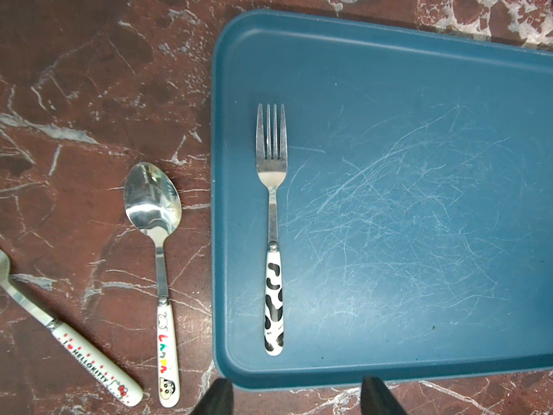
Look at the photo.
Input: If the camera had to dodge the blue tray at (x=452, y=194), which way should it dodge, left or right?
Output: left
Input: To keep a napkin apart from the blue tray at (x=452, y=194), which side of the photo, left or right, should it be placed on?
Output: left
